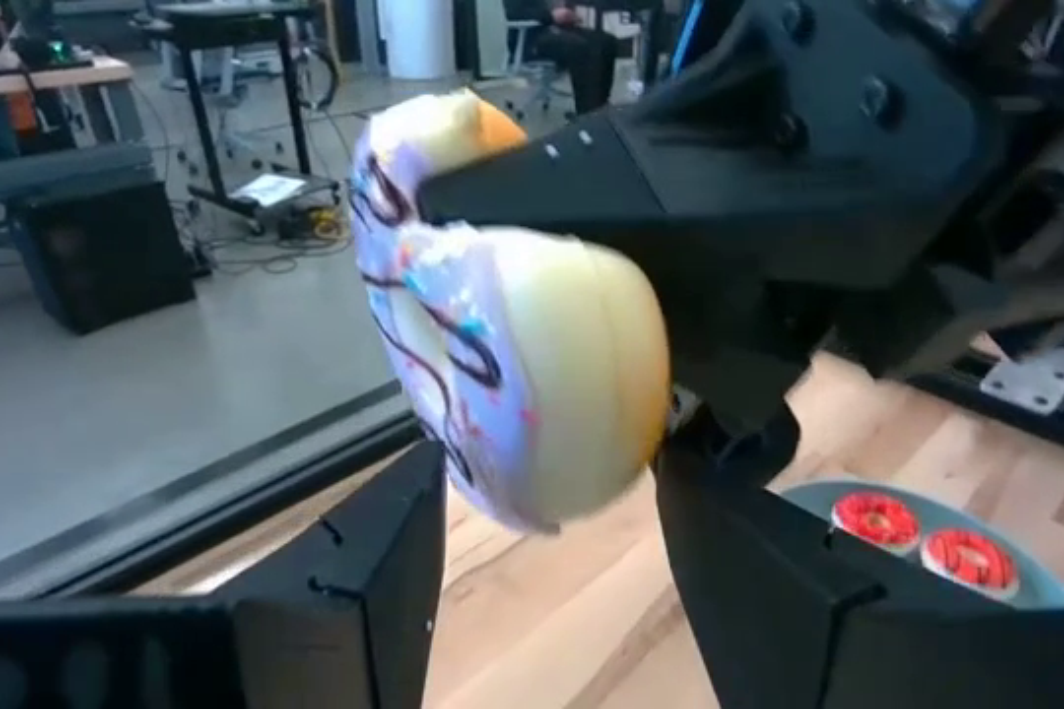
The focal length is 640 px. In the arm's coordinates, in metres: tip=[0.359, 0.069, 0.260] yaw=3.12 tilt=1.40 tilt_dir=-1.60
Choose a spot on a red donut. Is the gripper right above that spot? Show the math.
Red donut: pixel (871, 513)
Where the gripper would land: (561, 471)
Error right in the image ≈ 0.241 m
Error up in the image ≈ 0.223 m, after correcting for the viewing angle (in raw pixels, the point is below the landing spot)
Image right, in the arm's axes = (cos(yaw), sin(yaw)) = (cos(3.12), sin(3.12)) = (-1.000, 0.022)
Image up, in the arm's axes = (-sin(yaw), cos(yaw)) = (-0.022, -1.000)
Move = error right * image right + error up * image up = 0.241 * (-1.000, 0.022) + 0.223 * (-0.022, -1.000) = (-0.246, -0.218) m
Target = tip + move = (0.359, 0.069) + (-0.246, -0.218) = (0.113, -0.149) m
Distance to move = sqrt((-0.246)^2 + (-0.218)^2) = 0.329 m
Lined up (within 0.02 m)? 0.329 >= 0.02, so no
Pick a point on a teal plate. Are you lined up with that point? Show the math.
Teal plate: pixel (818, 493)
Where the gripper would land: (561, 471)
Error right in the image ≈ 0.217 m
Error up in the image ≈ 0.246 m, after correcting for the viewing angle (in raw pixels, the point is below the landing spot)
Image right, in the arm's axes = (cos(yaw), sin(yaw)) = (cos(3.12), sin(3.12)) = (-1.000, 0.022)
Image up, in the arm's axes = (-sin(yaw), cos(yaw)) = (-0.022, -1.000)
Move = error right * image right + error up * image up = 0.217 * (-1.000, 0.022) + 0.246 * (-0.022, -1.000) = (-0.222, -0.241) m
Target = tip + move = (0.359, 0.069) + (-0.222, -0.241) = (0.137, -0.172) m
Distance to move = sqrt((-0.222)^2 + (-0.241)^2) = 0.328 m
Lined up (within 0.02 m)? 0.328 >= 0.02, so no
